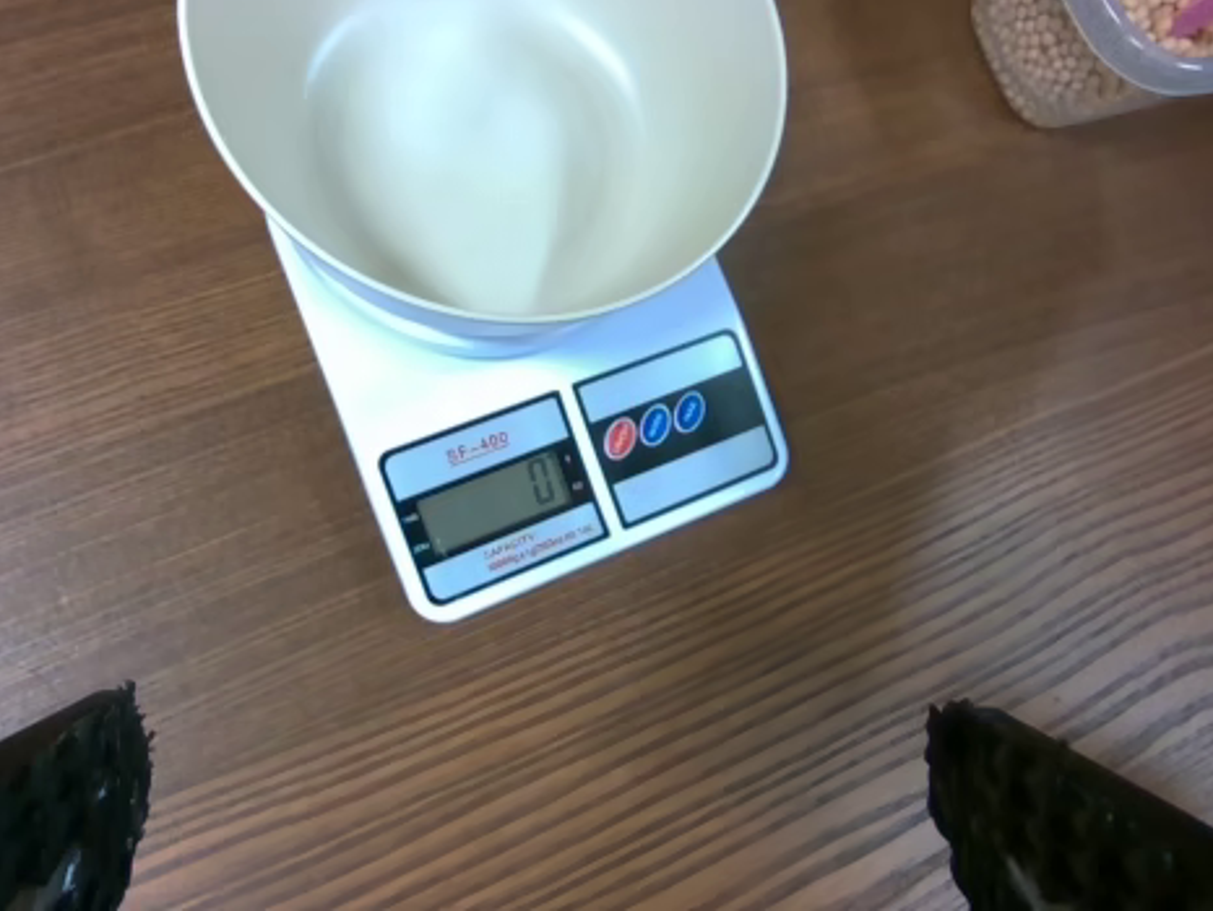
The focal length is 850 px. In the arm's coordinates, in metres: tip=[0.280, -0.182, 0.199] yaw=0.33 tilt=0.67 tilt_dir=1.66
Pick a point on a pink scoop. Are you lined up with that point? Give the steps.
Pink scoop: at (1196, 14)
Going straight down, the gripper lands at: (444, 651)
Error right in the image ≈ 0.276 m
Error up in the image ≈ 0.242 m
Image right, in the arm's axes = (cos(yaw), sin(yaw)) = (cos(0.33), sin(0.33)) = (0.946, 0.324)
Image up, in the arm's axes = (-sin(yaw), cos(yaw)) = (-0.324, 0.946)
Move = error right · image right + error up · image up = 0.276 · (0.946, 0.324) + 0.242 · (-0.324, 0.946) = (0.183, 0.318) m
New position = tip + move = (0.280, -0.182) + (0.183, 0.318) = (0.463, 0.136) m
Distance to move = √(0.183² + 0.318²) = 0.367 m
Lined up (within 0.02 m)? 0.367 ≥ 0.02, so no
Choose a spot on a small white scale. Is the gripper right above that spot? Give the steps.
Small white scale: at (547, 454)
Going straight down, the gripper lands at: (444, 651)
Error right in the image ≈ 0.033 m
Error up in the image ≈ 0.068 m
Image right, in the arm's axes = (cos(yaw), sin(yaw)) = (cos(0.33), sin(0.33)) = (0.946, 0.324)
Image up, in the arm's axes = (-sin(yaw), cos(yaw)) = (-0.324, 0.946)
Move = error right · image right + error up · image up = 0.033 · (0.946, 0.324) + 0.068 · (-0.324, 0.946) = (0.009, 0.075) m
New position = tip + move = (0.280, -0.182) + (0.009, 0.075) = (0.289, -0.107) m
Distance to move = √(0.009² + 0.075²) = 0.076 m
Lined up (within 0.02 m)? 0.076 ≥ 0.02, so no
